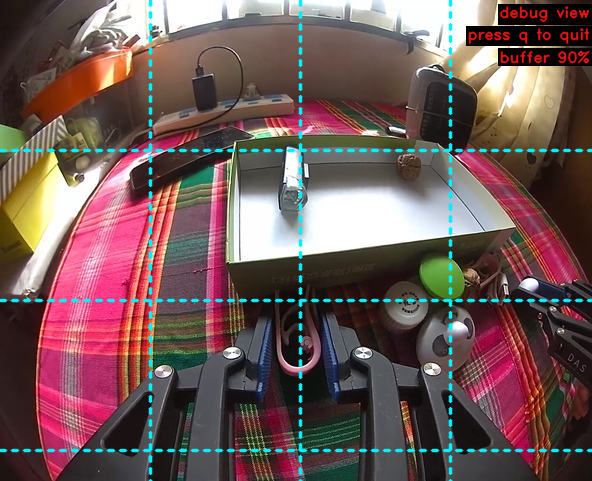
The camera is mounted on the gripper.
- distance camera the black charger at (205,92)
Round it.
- 12 inches
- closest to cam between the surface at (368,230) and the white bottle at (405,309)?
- the white bottle at (405,309)
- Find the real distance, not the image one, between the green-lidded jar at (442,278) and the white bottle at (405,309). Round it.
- 1 inch
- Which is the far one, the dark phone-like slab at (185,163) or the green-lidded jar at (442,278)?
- the dark phone-like slab
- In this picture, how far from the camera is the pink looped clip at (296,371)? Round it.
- 4 inches
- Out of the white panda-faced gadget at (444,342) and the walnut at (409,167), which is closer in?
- the white panda-faced gadget
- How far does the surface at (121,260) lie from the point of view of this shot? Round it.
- 6 inches
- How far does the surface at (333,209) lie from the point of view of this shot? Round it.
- 7 inches
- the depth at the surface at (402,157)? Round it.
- 8 inches
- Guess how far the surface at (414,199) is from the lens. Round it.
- 8 inches
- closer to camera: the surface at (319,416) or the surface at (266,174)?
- the surface at (319,416)
